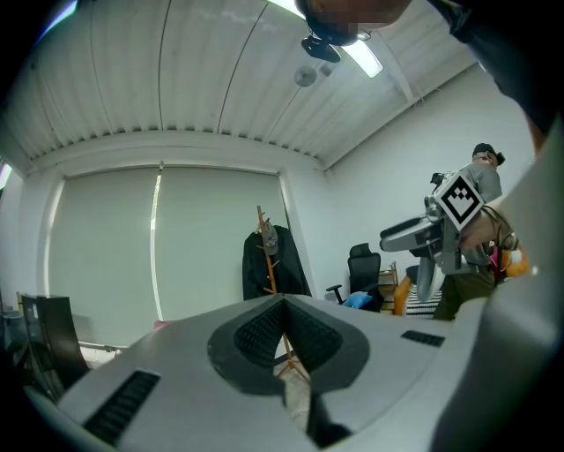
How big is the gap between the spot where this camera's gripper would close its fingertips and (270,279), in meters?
1.107

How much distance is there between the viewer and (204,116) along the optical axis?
1247mm

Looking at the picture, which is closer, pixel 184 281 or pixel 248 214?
pixel 184 281

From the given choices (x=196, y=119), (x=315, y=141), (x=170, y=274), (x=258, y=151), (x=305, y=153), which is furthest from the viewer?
(x=305, y=153)

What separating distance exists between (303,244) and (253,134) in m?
1.775

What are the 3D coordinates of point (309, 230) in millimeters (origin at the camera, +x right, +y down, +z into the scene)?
(416, 70, 1915)

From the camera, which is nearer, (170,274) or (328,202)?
(170,274)

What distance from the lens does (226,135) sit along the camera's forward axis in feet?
5.303

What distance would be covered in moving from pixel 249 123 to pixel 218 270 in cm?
192.7

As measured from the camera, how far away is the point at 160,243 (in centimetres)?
114.3

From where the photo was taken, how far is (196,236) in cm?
136.1

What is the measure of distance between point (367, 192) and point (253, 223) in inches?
74.61

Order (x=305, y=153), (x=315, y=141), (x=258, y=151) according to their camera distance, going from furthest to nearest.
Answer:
(x=305, y=153) → (x=315, y=141) → (x=258, y=151)

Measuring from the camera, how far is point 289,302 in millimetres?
97

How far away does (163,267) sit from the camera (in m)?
1.091

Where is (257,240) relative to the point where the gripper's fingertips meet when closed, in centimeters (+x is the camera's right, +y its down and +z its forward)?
(-23.0, 8.4, 113.6)

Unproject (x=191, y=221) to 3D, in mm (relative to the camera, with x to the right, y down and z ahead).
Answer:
(-1037, -57, 1376)

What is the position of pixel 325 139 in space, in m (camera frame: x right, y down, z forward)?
(0.772, -1.500, 2.020)

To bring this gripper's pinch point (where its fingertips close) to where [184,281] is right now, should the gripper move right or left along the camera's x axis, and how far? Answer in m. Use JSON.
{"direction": "left", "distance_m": 1.017}

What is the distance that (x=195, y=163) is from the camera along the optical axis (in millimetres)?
1538

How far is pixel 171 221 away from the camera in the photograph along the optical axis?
1.263 metres

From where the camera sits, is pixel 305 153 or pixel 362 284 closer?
pixel 362 284

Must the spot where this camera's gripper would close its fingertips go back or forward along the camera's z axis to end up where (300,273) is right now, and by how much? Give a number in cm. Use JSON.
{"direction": "forward", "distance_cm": 95.4}

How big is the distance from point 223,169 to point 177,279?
5.102 feet

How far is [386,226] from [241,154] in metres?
2.419

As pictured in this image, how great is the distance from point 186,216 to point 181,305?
0.981 m

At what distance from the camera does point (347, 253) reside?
219.6 centimetres
